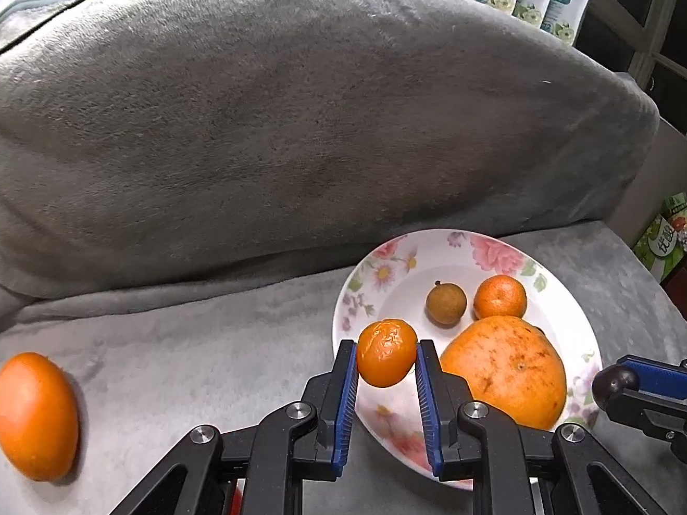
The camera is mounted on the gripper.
Can the hand, opened 0.01 m, get around the small wrinkled mandarin? no
Estimate the distance from the camera to the small wrinkled mandarin. Its depth is about 0.112 m.
